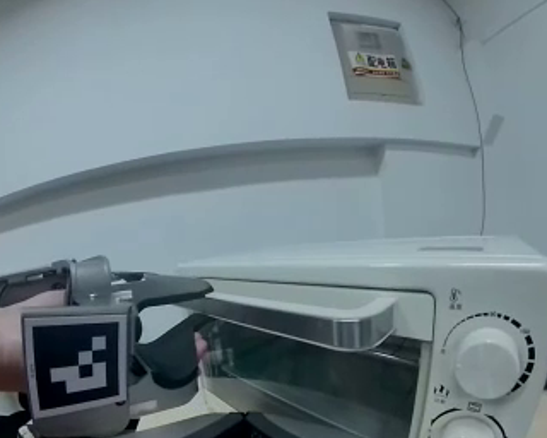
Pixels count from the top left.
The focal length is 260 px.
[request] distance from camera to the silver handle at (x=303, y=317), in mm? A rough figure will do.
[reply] 154
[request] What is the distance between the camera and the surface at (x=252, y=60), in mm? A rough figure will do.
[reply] 1203
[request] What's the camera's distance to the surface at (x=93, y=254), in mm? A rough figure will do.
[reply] 1121
